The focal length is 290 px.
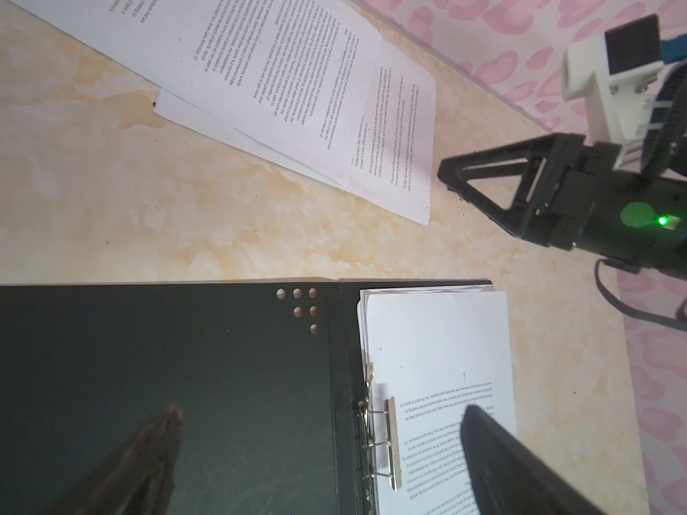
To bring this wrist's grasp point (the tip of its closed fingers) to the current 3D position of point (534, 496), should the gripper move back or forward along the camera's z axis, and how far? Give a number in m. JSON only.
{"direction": "back", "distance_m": 0.027}

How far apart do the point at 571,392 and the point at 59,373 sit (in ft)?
2.021

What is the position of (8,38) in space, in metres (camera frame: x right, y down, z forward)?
(-0.222, -0.136, 0.173)

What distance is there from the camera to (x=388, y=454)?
26.1cm

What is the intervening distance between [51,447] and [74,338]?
0.058m

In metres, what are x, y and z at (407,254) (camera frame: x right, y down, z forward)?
(0.071, -0.003, 0.335)

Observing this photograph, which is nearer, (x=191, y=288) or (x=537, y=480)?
(x=537, y=480)

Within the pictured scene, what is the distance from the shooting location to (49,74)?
0.596 ft

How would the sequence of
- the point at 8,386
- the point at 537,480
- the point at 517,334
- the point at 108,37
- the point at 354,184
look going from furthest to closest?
the point at 517,334, the point at 354,184, the point at 108,37, the point at 8,386, the point at 537,480

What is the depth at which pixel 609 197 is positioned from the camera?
20.9 centimetres

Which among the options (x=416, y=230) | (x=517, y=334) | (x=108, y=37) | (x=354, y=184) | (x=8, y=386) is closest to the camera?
(x=8, y=386)

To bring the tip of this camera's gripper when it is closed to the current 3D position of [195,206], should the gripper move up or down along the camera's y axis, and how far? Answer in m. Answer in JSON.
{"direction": "up", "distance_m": 0.089}

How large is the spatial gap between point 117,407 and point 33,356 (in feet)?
0.182

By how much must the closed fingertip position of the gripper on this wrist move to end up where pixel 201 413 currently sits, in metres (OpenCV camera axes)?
(-0.093, 0.053, 0.104)

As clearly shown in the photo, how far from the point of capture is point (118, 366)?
17.7 cm

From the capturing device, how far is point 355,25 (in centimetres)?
34.8

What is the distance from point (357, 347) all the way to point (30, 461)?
0.229m

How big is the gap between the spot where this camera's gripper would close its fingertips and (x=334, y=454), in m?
0.186

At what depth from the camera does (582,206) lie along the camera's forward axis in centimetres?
19.9

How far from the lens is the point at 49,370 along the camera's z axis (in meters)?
0.159

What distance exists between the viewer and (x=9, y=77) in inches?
6.71

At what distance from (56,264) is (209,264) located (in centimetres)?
9.3

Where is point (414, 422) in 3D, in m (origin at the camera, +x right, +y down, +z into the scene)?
(0.069, 0.154, 0.296)

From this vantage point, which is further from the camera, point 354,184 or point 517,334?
point 517,334

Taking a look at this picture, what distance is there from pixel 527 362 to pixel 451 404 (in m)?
0.166

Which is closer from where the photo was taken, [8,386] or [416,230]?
[8,386]

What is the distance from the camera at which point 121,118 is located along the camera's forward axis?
0.201 meters
